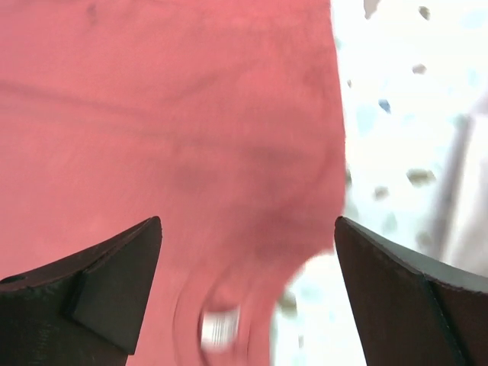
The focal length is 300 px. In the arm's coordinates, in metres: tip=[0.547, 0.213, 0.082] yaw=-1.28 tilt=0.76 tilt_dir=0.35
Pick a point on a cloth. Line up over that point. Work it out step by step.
Cloth: pixel (188, 112)
Going straight down, the gripper lands at: (254, 199)
Gap right in the picture ≈ -0.048 m
Gap up in the picture ≈ 0.063 m
Picture right, in the arm's axes = (cos(yaw), sin(yaw)) = (cos(-1.28), sin(-1.28)) = (0.287, -0.958)
Picture up, in the arm's axes = (-sin(yaw), cos(yaw)) = (0.958, 0.287)
Move = gap right × picture right + gap up × picture up = -0.048 × (0.287, -0.958) + 0.063 × (0.958, 0.287) = (0.047, 0.064) m
Target = tip + move = (0.547, 0.213) + (0.047, 0.064) = (0.594, 0.277) m
Length of the move = √(0.047² + 0.064²) = 0.079 m
Lined up before the move (within 0.02 m)? 0.079 ≥ 0.02, so no
